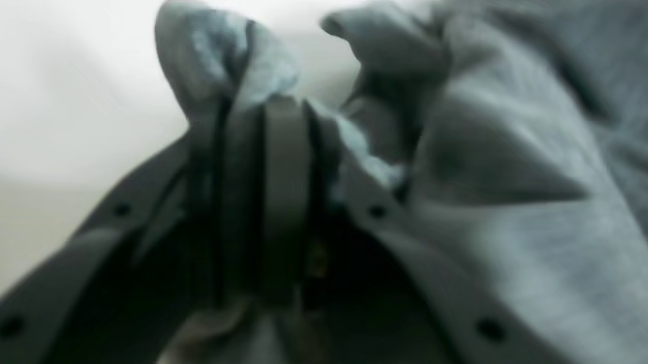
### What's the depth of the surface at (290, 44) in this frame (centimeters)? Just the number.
30

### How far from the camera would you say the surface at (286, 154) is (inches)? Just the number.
4

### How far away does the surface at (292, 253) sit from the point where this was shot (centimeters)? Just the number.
10

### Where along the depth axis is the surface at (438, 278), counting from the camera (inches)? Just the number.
3

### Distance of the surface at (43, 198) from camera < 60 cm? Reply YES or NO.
YES.

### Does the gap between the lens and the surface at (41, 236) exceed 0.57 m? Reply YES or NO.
NO.

